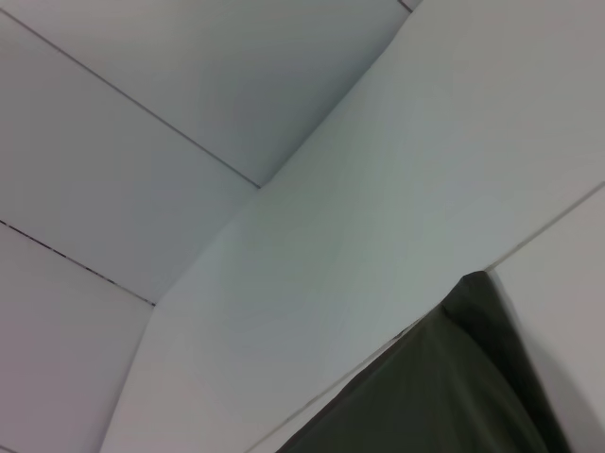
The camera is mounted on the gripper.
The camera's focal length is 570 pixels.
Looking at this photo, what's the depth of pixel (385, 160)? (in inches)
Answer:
25.5 inches
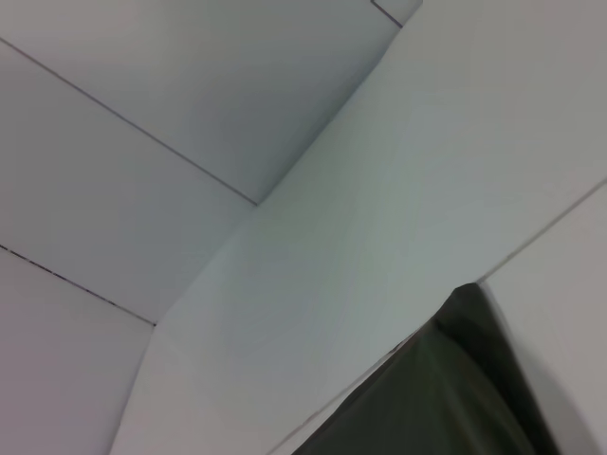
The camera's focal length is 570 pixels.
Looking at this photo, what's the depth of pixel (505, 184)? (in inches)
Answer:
17.3 inches
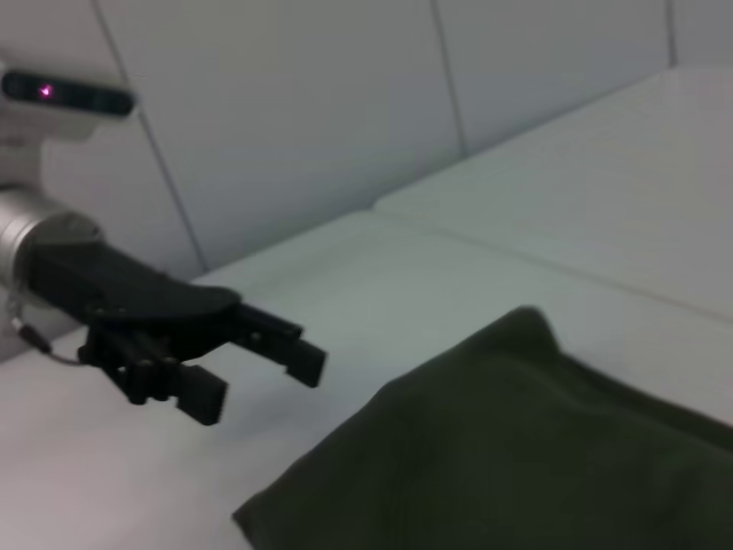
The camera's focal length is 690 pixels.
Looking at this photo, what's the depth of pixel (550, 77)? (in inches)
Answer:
38.5 inches
